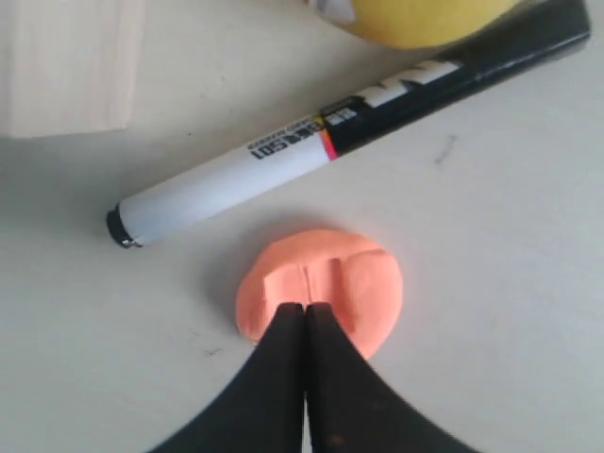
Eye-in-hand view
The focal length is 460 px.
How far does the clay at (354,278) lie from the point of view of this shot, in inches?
approximately 5.6 inches
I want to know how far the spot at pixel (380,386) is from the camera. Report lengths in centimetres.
approximately 8.0 centimetres
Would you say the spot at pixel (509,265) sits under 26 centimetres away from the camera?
yep
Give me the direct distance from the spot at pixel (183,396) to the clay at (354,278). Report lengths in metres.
approximately 0.080 metres
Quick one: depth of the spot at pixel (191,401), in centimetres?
approximately 17.0 centimetres
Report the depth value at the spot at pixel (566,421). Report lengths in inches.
approximately 6.6 inches
